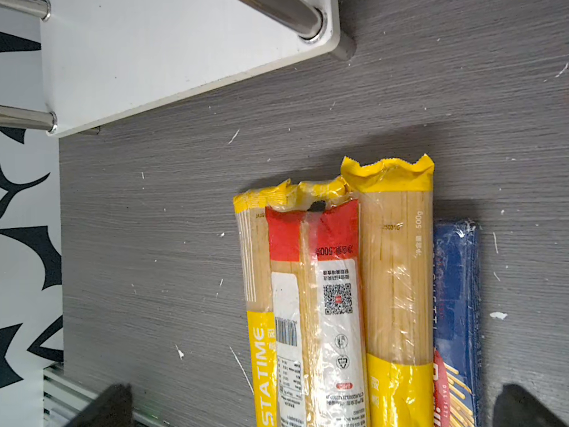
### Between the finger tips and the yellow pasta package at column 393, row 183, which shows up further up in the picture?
The yellow pasta package at column 393, row 183.

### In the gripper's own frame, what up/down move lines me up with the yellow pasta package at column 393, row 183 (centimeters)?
4.8 centimeters down.

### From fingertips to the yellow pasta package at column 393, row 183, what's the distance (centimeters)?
23.0 centimeters.

